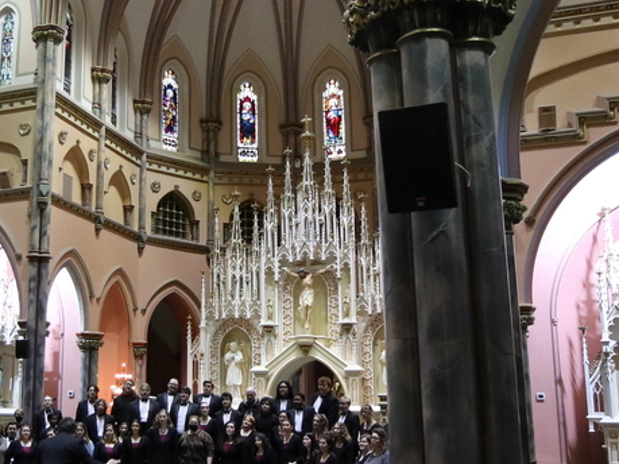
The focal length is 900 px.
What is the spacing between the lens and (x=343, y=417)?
14.5 meters

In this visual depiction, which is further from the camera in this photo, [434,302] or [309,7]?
[309,7]

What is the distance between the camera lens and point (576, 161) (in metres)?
17.8

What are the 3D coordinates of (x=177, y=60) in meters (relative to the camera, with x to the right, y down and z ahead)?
(-3.72, -4.83, 24.98)

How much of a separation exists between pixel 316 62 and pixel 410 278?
2126cm

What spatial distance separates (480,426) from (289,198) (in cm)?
1714

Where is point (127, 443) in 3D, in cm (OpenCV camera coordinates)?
(-241, 281, 1170)

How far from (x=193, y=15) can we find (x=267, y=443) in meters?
16.4

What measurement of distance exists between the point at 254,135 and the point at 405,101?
20.4 m

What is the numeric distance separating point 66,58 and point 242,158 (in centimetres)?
668

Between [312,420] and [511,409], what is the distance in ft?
27.2

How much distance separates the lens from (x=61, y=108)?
19268 millimetres

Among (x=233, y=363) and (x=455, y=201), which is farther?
(x=233, y=363)

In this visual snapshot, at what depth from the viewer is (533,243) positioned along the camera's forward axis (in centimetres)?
1751

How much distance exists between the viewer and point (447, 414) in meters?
5.06

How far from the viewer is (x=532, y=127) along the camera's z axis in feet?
60.0

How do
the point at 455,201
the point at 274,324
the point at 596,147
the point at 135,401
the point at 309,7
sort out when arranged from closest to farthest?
1. the point at 455,201
2. the point at 135,401
3. the point at 596,147
4. the point at 274,324
5. the point at 309,7

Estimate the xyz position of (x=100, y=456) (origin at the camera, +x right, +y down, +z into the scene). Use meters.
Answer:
(-2.91, 3.15, 12.24)

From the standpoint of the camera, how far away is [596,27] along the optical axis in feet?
60.9

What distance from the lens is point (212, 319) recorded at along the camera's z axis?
70.3ft

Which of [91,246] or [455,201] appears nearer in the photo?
[455,201]

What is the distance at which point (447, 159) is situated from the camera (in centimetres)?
510

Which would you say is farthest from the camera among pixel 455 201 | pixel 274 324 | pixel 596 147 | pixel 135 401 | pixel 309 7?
pixel 309 7
